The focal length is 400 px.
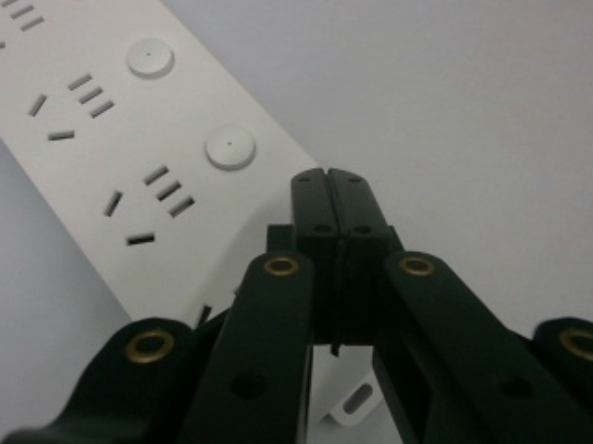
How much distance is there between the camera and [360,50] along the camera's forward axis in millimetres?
173

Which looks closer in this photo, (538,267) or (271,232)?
(271,232)

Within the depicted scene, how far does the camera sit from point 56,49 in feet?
0.421

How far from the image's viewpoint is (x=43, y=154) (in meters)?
0.116

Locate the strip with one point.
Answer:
(75,139)

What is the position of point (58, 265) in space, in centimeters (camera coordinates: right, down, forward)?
(-8.1, 1.5, 13.6)

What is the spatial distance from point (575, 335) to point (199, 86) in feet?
0.380

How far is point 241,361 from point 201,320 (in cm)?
5.2

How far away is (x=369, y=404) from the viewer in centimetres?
12.0

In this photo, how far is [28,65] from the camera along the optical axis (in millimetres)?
126

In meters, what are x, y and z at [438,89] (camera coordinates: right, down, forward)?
(0.060, -0.056, 0.169)

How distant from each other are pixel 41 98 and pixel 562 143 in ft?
0.630

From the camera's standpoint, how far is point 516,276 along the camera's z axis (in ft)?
0.469

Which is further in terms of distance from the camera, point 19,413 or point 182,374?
point 19,413

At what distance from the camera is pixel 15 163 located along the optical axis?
0.148 metres

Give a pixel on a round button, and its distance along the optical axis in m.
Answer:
[230,147], 0.118 m

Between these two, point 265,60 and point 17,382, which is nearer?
point 17,382

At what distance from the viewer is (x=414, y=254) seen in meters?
0.079

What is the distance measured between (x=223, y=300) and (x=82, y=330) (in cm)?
5.8
